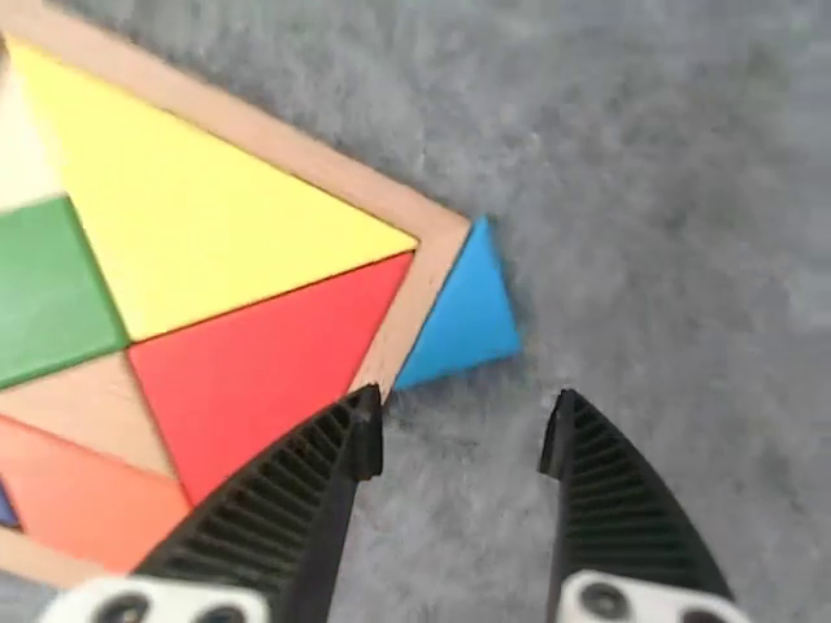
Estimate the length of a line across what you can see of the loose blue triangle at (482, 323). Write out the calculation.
Real size: about 2.5 cm
Edge pixels: (437, 301), (519, 342)
Size in the image = sqrt((519 - 437)^2 + (342 - 301)^2) = 92 px
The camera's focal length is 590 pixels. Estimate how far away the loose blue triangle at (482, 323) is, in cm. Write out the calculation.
Distance = focal length * real size / size in the image = 590 * 2.5 / 92 = 16.0 cm
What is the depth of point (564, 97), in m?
0.154
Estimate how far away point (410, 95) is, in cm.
14.8
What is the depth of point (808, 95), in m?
0.164
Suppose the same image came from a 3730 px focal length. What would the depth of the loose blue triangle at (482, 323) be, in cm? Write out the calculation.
Distance = focal length * real size / size in the image = 3730 * 2.5 / 92 = 101.4 cm
